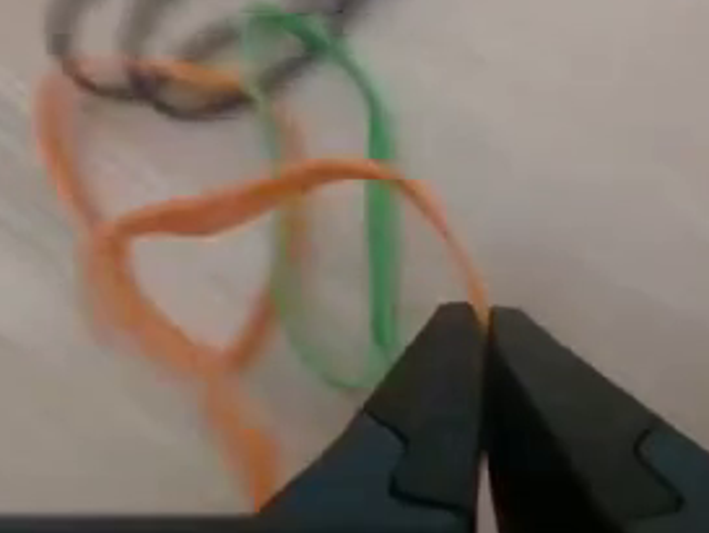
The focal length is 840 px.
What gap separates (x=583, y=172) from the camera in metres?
0.16

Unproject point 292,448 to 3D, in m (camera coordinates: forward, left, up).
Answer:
(0.170, 0.012, -0.035)

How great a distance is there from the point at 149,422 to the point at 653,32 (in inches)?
5.05

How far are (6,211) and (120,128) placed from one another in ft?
0.10

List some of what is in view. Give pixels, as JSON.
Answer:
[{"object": "orange rubber band", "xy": [211, 222]}]

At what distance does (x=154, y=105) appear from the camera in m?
0.18

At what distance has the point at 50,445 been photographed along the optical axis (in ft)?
0.58

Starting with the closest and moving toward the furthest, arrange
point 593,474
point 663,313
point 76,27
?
point 593,474 → point 663,313 → point 76,27

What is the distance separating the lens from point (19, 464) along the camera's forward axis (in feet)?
0.59

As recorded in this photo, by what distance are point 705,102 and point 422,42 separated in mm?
58

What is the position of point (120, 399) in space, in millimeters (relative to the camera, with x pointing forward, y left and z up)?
(176, 47, -26)

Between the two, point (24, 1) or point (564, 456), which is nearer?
point (564, 456)

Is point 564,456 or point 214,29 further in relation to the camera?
point 214,29

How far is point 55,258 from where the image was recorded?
180 millimetres

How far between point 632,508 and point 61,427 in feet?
0.47

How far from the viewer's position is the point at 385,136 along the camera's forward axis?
0.559ft

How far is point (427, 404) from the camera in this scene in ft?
0.26

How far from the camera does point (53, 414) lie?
0.584 ft
